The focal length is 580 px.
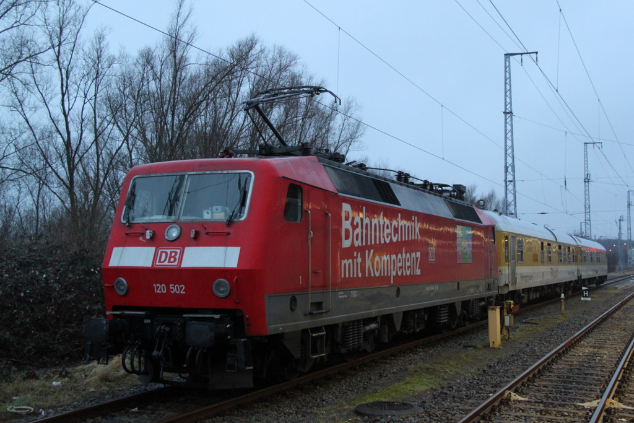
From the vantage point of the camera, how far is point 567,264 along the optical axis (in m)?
32.1

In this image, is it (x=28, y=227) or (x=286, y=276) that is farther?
(x=28, y=227)

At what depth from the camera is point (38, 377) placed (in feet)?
29.4

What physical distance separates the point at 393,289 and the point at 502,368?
2.50m

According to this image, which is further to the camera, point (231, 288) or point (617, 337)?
point (617, 337)

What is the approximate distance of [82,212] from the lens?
1895cm

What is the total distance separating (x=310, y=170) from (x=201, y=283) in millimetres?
2498

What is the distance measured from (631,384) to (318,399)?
5287mm

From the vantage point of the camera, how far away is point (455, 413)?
7566 millimetres

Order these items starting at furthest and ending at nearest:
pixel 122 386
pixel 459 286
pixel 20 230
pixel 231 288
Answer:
pixel 20 230 → pixel 459 286 → pixel 122 386 → pixel 231 288

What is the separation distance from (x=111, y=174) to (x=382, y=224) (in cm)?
1294

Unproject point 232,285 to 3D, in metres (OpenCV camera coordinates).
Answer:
(-1.05, 0.92, 7.12)

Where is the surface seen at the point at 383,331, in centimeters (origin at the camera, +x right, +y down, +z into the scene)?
(133, 239, 1150)

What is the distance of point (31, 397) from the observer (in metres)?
7.84

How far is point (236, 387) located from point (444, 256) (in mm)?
7827

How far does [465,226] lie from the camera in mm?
15672

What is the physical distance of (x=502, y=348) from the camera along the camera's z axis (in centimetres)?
1334

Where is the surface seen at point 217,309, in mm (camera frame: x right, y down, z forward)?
(-1278, 1250, 7363)

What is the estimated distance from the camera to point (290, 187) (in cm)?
795

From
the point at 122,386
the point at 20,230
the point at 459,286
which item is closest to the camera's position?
the point at 122,386

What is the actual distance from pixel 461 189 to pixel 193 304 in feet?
37.7

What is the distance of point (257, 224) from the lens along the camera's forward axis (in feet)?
23.9

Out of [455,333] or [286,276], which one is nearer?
[286,276]
